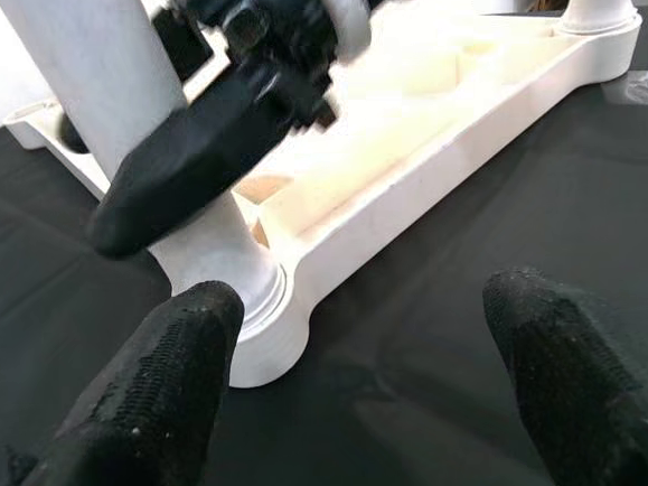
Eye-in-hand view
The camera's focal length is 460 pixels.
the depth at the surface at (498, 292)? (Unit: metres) 0.094
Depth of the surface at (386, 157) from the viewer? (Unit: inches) 12.1
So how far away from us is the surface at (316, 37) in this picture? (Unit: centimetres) 14.0
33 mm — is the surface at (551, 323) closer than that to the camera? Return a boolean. false
